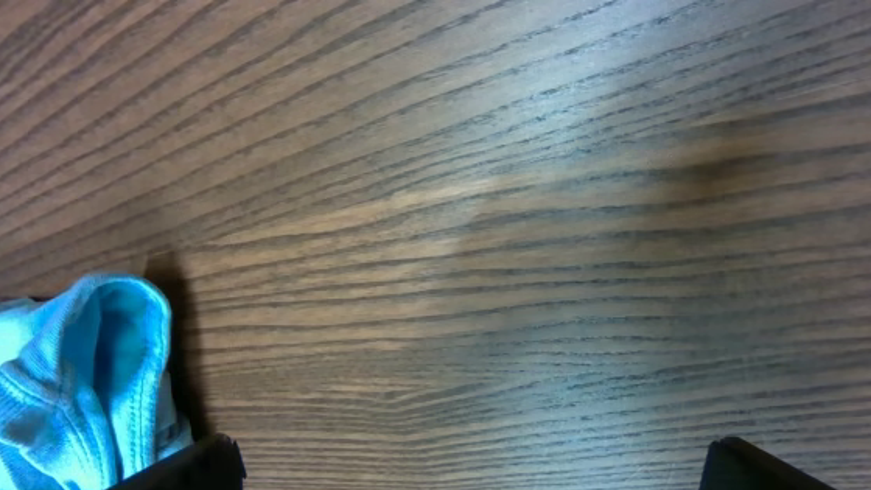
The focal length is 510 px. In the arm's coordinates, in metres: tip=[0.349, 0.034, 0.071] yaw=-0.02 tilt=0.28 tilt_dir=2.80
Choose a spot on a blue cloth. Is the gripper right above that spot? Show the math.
Blue cloth: at (80, 420)
Where the gripper would land: (536, 304)
Gap right in the image ≈ -0.158 m
Gap up in the image ≈ -0.047 m
Image right, in the arm's axes = (cos(yaw), sin(yaw)) = (cos(-0.02), sin(-0.02)) = (1.000, -0.020)
Image up, in the arm's axes = (-sin(yaw), cos(yaw)) = (0.020, 1.000)
Move = gap right × image right + gap up × image up = -0.158 × (1.000, -0.020) + (-0.047) × (0.020, 1.000) = (-0.159, -0.044) m
New position = tip + move = (0.349, 0.034) + (-0.159, -0.044) = (0.190, -0.010) m
Distance to move = √((-0.159)² + (-0.044)²) = 0.165 m
Lined up (within 0.02 m)? 0.165 ≥ 0.02, so no
